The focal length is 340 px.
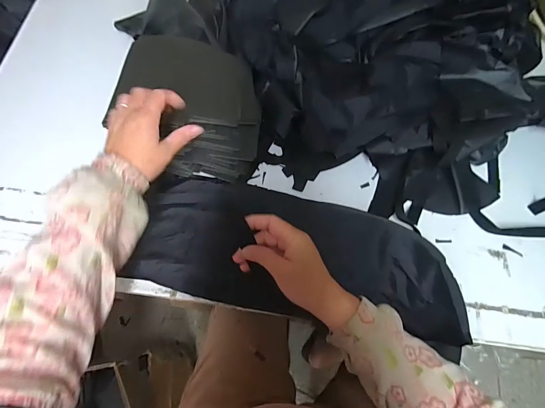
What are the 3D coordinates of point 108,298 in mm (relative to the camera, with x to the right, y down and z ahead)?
(-184, 106, 375)

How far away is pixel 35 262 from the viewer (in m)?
0.311

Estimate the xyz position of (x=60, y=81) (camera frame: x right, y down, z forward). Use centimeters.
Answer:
(-40.2, -23.4, 63.6)

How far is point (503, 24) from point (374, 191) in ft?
1.200

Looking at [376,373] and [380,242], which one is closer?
[376,373]

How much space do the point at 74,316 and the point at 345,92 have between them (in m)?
0.526

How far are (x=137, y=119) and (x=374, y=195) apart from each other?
0.408 metres

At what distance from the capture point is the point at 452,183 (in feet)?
1.954

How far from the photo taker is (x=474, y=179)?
60.9cm

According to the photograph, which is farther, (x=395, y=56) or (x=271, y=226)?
(x=395, y=56)

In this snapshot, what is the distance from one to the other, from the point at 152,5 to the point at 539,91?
715 mm

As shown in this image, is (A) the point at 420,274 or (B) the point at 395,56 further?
(B) the point at 395,56

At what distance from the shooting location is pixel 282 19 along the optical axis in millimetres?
644

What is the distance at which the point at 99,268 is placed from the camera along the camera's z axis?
0.356 m

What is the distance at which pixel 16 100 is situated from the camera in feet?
2.011

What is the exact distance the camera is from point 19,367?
0.277 m

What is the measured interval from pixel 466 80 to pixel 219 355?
2.078 ft

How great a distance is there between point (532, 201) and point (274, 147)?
47.0 cm

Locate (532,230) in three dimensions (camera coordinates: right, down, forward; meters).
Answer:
(0.451, 0.045, 0.582)

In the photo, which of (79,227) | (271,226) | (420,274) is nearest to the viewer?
(79,227)

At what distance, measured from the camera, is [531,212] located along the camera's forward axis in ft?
1.932

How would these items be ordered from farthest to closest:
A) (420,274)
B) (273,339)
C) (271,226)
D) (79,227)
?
(273,339) > (420,274) > (271,226) > (79,227)

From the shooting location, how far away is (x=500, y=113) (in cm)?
56.5
